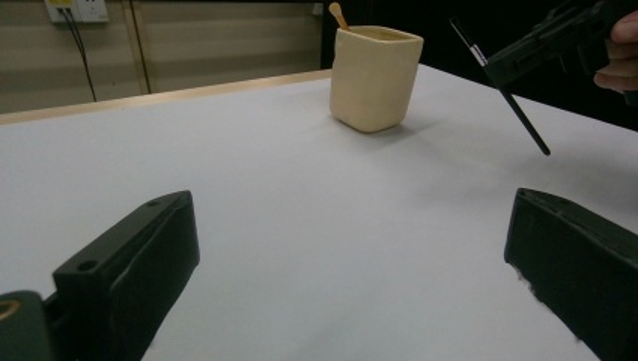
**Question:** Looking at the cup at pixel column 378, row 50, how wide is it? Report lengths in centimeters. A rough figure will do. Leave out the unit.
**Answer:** 10

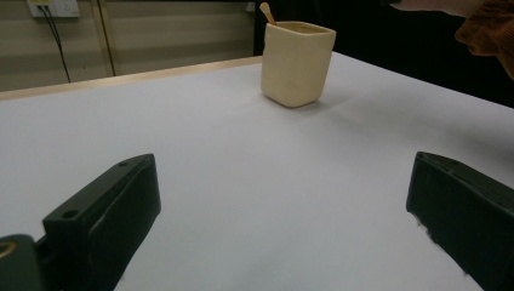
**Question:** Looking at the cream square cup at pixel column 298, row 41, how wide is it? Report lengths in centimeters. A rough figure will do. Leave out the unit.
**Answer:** 10

